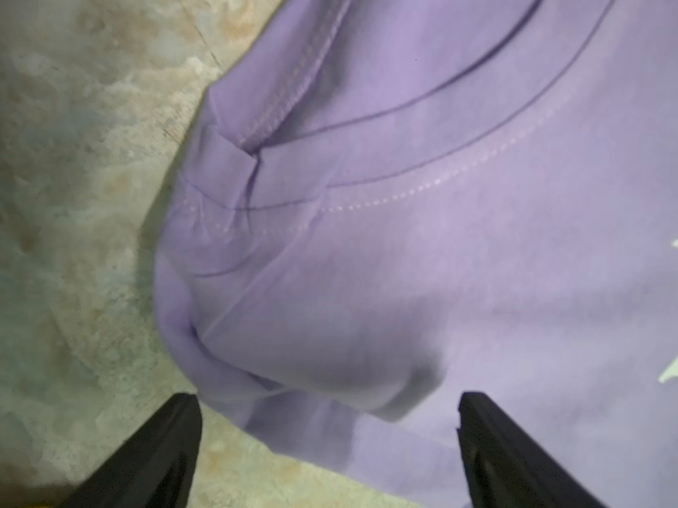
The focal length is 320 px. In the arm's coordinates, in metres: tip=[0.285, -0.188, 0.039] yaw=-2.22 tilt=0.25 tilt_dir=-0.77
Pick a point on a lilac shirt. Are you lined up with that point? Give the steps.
Lilac shirt: pixel (485, 184)
Spot straight below the gripper: (328, 353)
Offset right in the image ≈ 0.049 m
Offset up in the image ≈ 0.059 m
Image right, in the arm's axes = (cos(yaw), sin(yaw)) = (cos(-2.22), sin(-2.22)) = (-0.605, -0.797)
Image up, in the arm's axes = (-sin(yaw), cos(yaw)) = (0.797, -0.605)
Move = offset right × image right + offset up × image up = 0.049 × (-0.605, -0.797) + 0.059 × (0.797, -0.605) = (0.017, -0.075) m
Goal = tip + move = (0.285, -0.188) + (0.017, -0.075) = (0.302, -0.263) m
Distance to move = √(0.017² + (-0.075)²) = 0.077 m
Lined up (within 0.02 m)? 0.077 ≥ 0.02, so no
